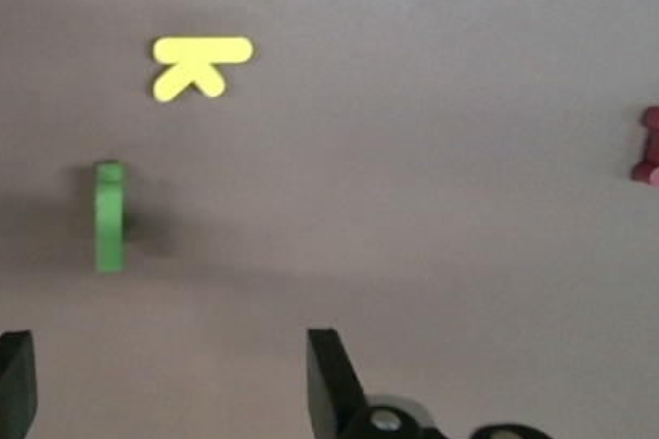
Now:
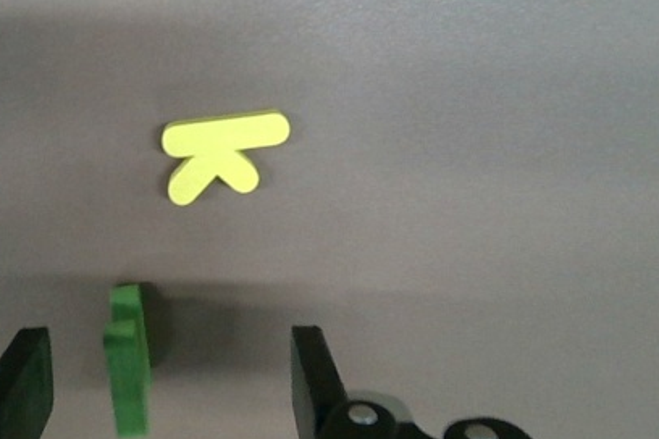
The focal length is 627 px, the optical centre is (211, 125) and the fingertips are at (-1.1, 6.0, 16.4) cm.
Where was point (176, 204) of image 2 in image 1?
[158, 101]
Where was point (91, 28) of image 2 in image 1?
out of view
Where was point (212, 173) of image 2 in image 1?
[189, 79]
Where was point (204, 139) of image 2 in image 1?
[185, 52]
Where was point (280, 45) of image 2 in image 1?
out of view
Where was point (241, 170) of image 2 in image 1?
[211, 79]
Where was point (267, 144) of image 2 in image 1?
[233, 61]
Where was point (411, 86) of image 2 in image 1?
[345, 31]
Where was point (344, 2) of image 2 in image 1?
out of view
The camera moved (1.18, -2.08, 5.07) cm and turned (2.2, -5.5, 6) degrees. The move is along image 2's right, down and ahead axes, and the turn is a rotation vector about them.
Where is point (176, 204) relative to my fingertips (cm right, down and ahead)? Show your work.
In image 1: (158, 101)
Lens distortion: small
Corrected for the turn = (158, 101) rotated by (-2.2, 5.5, -6) degrees = (217, 128)
Parallax in y = 128 - 204 = -76 px
Pixels from centre = 128 - 125 = 3 px
Depth = (focal length * move down - pixels from centre * move ahead) / parallax = (627 * (-2.08) - 3 * 5.07) / (-76) = (-1304.16 - 15.21) / (-76) = -1319.37 / (-76) = 17.4 cm
Right of the camera = (x - centre x) * depth / focal length = (176 - 211) * 17.4 / 627 = -1.0 cm
Down from the camera = (y - centre y) * depth / focal length = (204 - 125) * 17.4 / 627 = 2.2 cm
From the fingertips = (right, down, depth) - fingertips = (-1.0, 2.2, 17.4) - (-1.1, 6.0, 16.4) = (0.1, -3.8, 1.0) cm
If I closed now, would that point be between the fingertips? no
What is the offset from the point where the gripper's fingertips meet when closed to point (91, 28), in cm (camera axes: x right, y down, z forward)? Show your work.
In image 1: out of view, so can't triangulate
Depth ≈ 16.5 cm
Right of the camera = (x - centre x) * depth / focal length = (91 - 211) * 16.5 / 627 = -3.2 cm
Down from the camera = (y - centre y) * depth / focal length = (28 - 125) * 16.5 / 627 = -2.6 cm
From the fingertips = (right, down, depth) - fingertips = (-3.2, -2.6, 16.5) - (-1.1, 6.0, 16.4) = (-2.1, -8.6, 0.1) cm
If I closed now, would that point be between the fingertips? no
